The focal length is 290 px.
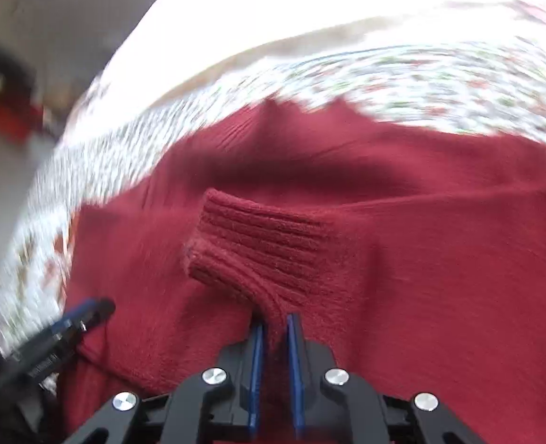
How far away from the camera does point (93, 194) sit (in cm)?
37.1

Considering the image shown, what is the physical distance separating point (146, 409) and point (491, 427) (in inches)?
6.27

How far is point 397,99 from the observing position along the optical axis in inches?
8.87

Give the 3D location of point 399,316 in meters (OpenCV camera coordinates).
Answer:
(0.069, 0.050, 0.142)

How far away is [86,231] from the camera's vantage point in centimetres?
29.9

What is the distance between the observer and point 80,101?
69.9cm

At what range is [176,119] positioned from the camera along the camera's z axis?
0.360m

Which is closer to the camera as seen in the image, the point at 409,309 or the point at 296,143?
the point at 409,309

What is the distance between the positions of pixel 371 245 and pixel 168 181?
0.201 metres

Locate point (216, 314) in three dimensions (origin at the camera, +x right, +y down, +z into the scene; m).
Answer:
(-0.037, 0.059, 0.176)

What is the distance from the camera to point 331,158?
7.89 inches

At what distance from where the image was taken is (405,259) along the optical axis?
15.5 centimetres

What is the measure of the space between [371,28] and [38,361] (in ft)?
1.508

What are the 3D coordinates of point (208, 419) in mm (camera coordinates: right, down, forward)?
(-17, 50, 61)

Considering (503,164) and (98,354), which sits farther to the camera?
(98,354)

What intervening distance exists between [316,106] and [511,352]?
25.3 centimetres

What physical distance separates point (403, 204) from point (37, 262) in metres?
0.508

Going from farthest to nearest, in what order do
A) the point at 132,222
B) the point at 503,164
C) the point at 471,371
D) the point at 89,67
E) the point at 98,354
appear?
the point at 89,67 > the point at 132,222 > the point at 98,354 > the point at 503,164 > the point at 471,371

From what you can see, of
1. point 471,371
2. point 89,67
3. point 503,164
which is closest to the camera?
point 471,371

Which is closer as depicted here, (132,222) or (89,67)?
(132,222)

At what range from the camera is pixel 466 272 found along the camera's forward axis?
0.449ft

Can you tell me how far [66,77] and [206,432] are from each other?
2676 millimetres

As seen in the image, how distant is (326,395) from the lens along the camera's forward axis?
6.8 cm
